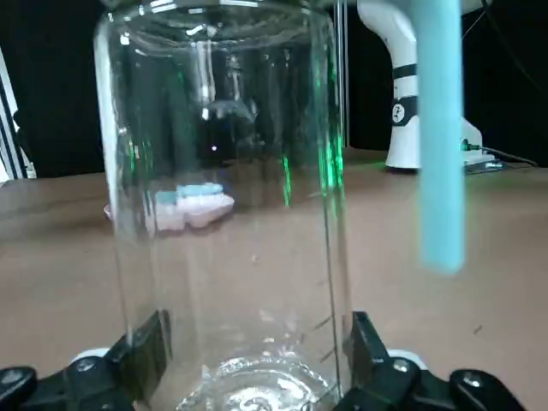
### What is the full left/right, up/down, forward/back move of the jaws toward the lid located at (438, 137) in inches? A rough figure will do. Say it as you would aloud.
Three inches right / three inches up / one inch back.

